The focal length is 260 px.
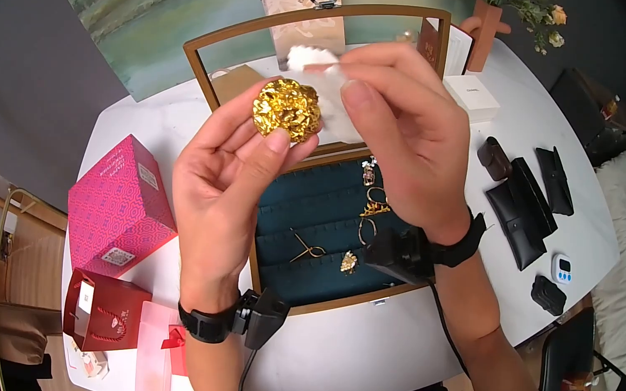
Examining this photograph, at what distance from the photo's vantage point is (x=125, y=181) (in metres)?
0.365

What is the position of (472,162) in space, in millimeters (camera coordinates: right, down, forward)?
(336, -78, 462)

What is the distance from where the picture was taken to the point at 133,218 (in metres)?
0.331

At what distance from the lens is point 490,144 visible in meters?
0.416

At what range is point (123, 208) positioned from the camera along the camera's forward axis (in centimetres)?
34.0

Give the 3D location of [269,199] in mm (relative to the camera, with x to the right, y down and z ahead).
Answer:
(-73, 6, 427)

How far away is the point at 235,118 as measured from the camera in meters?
0.157

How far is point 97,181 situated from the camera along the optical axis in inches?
14.93

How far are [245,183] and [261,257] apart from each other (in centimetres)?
26.4

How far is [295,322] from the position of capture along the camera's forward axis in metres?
0.359

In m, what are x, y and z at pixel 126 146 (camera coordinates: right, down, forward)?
(-0.366, -0.109, 0.405)

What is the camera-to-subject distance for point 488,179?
43.5 centimetres

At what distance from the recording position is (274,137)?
152 mm
